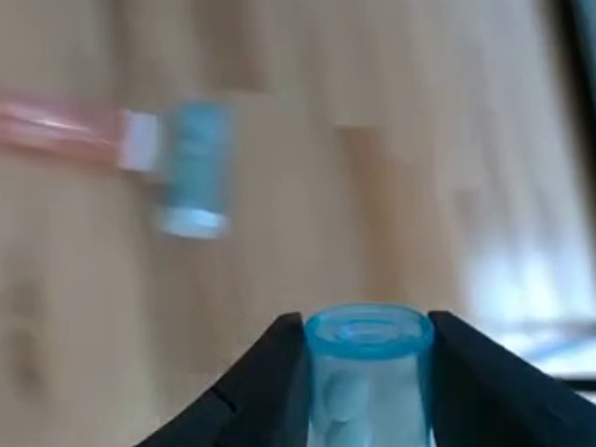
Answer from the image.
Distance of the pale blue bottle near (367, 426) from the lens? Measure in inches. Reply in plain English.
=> The depth of the pale blue bottle near (367, 426) is 3.6 inches.
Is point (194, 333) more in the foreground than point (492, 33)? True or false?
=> True
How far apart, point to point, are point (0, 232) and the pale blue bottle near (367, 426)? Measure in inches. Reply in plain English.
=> The vector from point (0, 232) to the pale blue bottle near (367, 426) has a length of 7.9 inches.
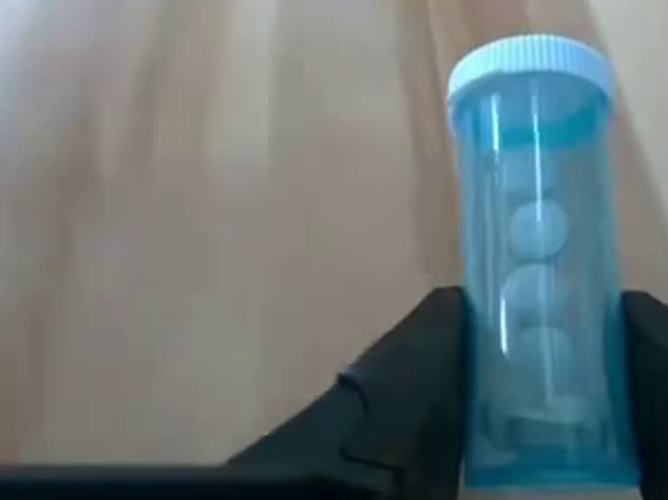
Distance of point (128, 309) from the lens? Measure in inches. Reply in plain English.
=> The depth of point (128, 309) is 6.4 inches.
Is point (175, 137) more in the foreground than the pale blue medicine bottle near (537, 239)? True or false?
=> False
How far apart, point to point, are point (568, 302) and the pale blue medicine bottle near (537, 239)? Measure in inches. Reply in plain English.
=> The vector from point (568, 302) to the pale blue medicine bottle near (537, 239) has a length of 0.4 inches.
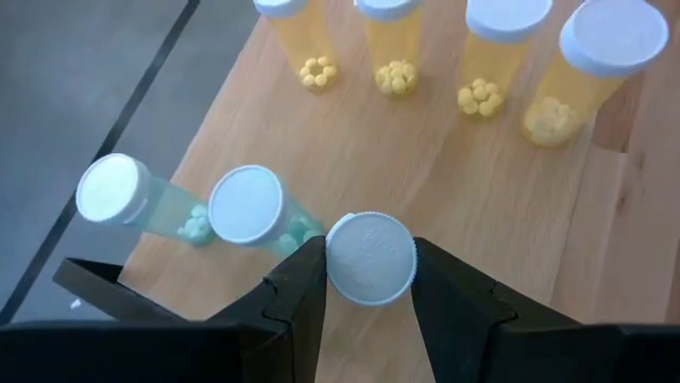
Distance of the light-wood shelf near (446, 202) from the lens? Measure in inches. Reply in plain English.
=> The depth of the light-wood shelf near (446, 202) is 6.2 inches.
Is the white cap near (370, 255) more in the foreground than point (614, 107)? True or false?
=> True
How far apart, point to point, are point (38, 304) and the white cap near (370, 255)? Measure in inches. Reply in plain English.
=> The vector from point (38, 304) to the white cap near (370, 255) has a length of 70.4 inches.
